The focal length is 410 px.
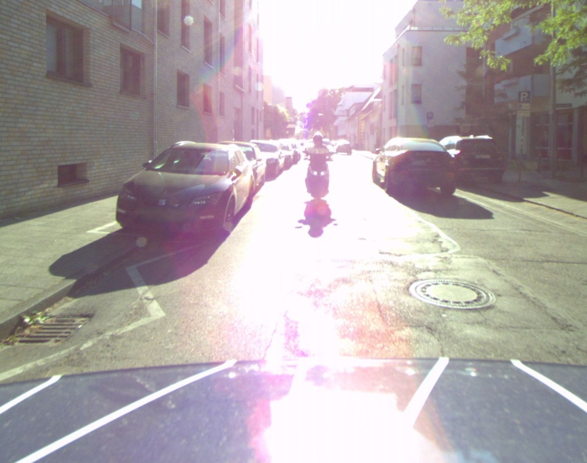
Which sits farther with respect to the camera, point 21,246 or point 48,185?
point 48,185

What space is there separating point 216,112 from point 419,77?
18.3 meters

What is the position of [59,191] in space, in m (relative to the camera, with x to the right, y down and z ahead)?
(-4.83, -0.87, 8.65)

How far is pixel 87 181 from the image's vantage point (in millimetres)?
9198

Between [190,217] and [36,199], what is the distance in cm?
363

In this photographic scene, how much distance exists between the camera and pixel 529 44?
2045cm

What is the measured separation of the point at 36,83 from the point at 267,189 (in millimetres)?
7523

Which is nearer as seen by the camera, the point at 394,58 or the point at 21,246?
the point at 21,246

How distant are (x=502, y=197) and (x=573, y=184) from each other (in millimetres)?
5133

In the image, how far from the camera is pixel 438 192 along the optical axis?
10001 millimetres

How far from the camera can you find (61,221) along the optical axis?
782 centimetres

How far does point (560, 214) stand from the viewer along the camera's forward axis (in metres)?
9.78

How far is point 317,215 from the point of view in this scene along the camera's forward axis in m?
9.75

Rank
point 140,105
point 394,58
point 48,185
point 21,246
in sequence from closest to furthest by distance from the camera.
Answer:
point 21,246 < point 48,185 < point 140,105 < point 394,58

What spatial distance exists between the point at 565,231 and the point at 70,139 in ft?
33.7

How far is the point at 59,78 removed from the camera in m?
8.21

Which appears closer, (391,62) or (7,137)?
(7,137)

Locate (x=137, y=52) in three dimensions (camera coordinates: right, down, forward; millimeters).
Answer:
(-4288, -4899, 10722)

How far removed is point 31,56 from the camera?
7.09m

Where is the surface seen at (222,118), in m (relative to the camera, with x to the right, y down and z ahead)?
(-3.57, -5.71, 20.19)

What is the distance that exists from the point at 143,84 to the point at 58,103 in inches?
147

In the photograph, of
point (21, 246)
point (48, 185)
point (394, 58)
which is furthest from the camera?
point (394, 58)

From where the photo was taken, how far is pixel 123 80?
1068 centimetres
